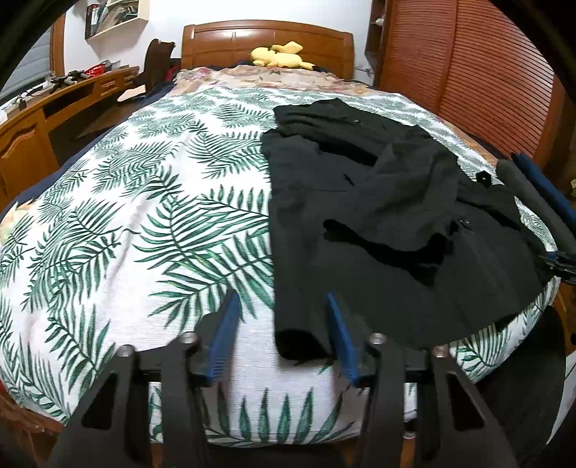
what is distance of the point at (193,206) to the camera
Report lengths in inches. ~7.8 in
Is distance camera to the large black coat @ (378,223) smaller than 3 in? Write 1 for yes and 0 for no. 0
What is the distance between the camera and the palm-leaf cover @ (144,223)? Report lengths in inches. ~6.6 in
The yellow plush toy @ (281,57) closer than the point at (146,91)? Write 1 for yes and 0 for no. 0
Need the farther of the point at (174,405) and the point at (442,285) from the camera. The point at (442,285)
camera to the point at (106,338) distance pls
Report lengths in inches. ~3.5 in
